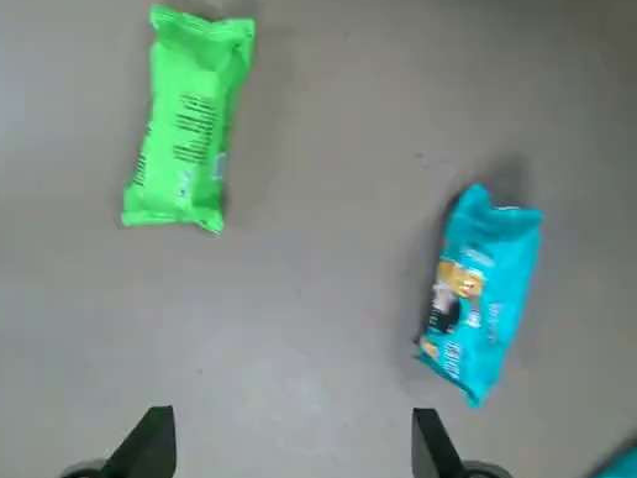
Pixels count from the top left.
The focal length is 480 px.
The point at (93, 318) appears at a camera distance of 33 cm.
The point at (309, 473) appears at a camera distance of 35 cm.
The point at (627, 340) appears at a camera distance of 31 cm.
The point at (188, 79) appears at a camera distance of 25 cm.
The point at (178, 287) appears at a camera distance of 32 cm.
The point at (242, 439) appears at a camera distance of 35 cm.
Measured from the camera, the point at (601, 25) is 27 cm away.
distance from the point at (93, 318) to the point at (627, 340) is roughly 36 cm
